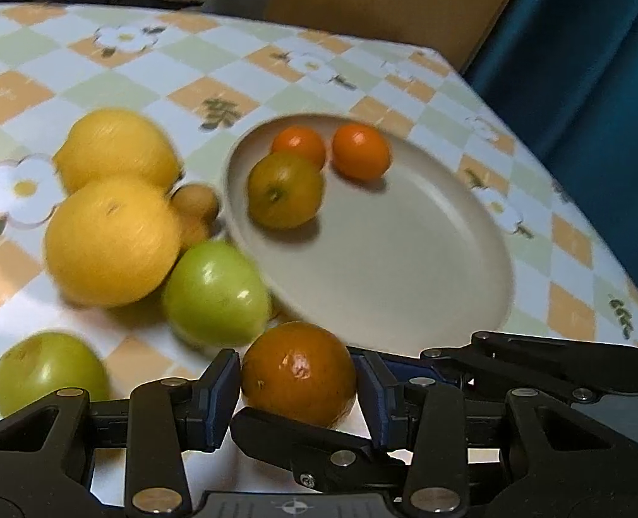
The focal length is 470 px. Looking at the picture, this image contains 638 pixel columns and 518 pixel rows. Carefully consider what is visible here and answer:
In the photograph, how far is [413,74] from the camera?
1.706 ft

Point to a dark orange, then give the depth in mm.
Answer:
(298, 370), 146 mm

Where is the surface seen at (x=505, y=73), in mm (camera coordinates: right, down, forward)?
(280, -273, 626)

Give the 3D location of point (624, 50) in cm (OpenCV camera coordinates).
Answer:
(40.0, -26.5, 47.5)

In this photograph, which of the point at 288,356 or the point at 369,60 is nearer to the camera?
the point at 288,356

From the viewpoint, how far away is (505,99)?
647 mm

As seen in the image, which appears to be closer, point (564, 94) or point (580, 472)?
point (580, 472)

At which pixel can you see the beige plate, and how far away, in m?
[402, 278], 0.287 m

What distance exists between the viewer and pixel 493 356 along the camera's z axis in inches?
7.01

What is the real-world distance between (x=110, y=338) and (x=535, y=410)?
6.96 inches

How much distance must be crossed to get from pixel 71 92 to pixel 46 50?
7.1cm

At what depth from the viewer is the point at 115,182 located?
6.92 inches

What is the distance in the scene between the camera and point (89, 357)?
150 millimetres

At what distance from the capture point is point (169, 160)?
0.736 ft

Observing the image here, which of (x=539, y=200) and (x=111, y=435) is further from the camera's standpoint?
(x=539, y=200)

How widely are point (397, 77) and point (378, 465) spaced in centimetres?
46.4

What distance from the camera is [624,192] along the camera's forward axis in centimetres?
50.1

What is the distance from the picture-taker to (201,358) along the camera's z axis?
21.0cm

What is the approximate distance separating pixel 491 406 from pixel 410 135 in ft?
1.155
